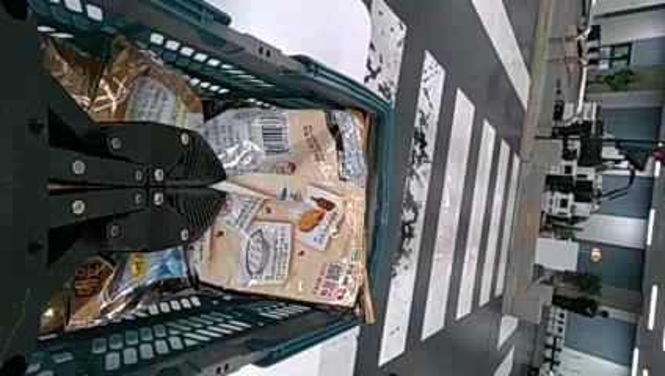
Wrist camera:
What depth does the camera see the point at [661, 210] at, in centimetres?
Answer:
Roughly 985.5 cm.
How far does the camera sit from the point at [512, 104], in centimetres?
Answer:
Roughly 476.0 cm.
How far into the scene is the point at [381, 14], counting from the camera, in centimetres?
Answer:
Roughly 195.3 cm.
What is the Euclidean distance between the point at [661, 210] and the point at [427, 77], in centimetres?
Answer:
Roughly 1165.9 cm.
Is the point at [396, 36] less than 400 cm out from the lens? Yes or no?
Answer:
Yes.
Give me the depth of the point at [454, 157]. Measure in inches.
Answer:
Roughly 121.1 in.
